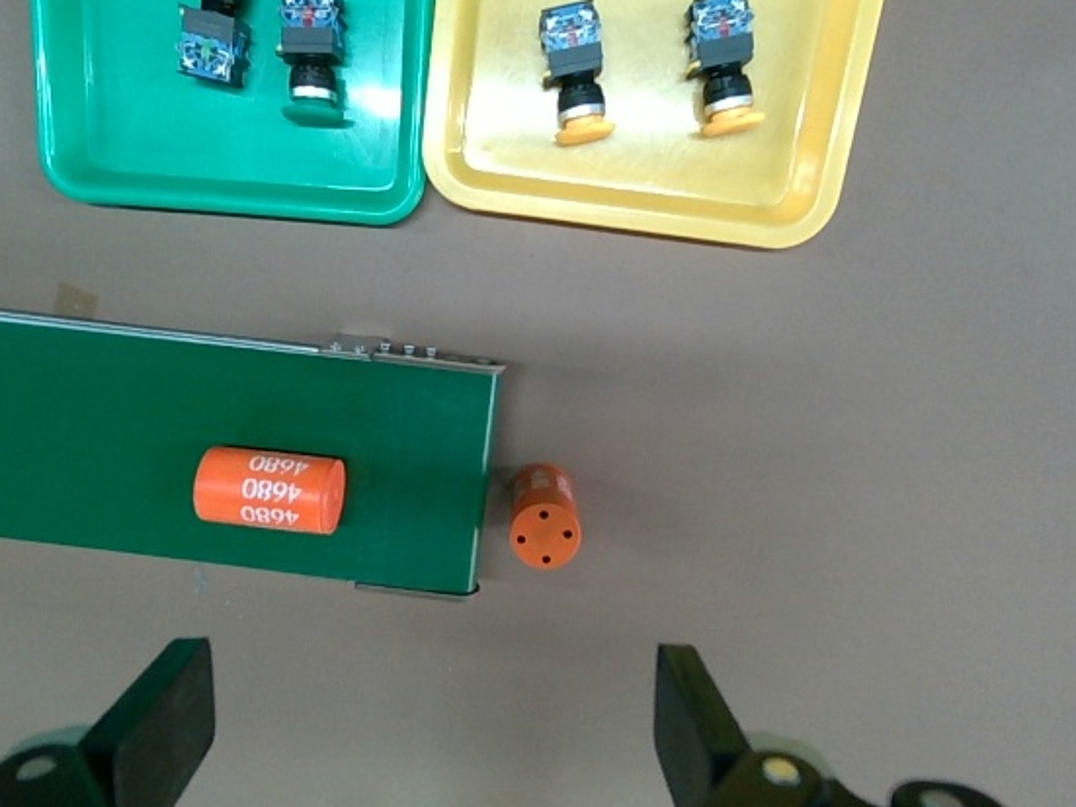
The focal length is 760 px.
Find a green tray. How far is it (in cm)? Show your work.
Location: (118, 143)
Opposite edges: (36, 71), (426, 71)
Apparent size = 426 - 36 = 390 px
Actual size ≈ 25.0 cm
Distance = focal length · actual size / apparent size = 760 · 25.0 / 390 = 48.7 cm
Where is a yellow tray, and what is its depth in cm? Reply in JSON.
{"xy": [643, 180], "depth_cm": 50.3}
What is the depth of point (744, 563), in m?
0.562
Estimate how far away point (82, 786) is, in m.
0.103
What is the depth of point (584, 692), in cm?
59.2
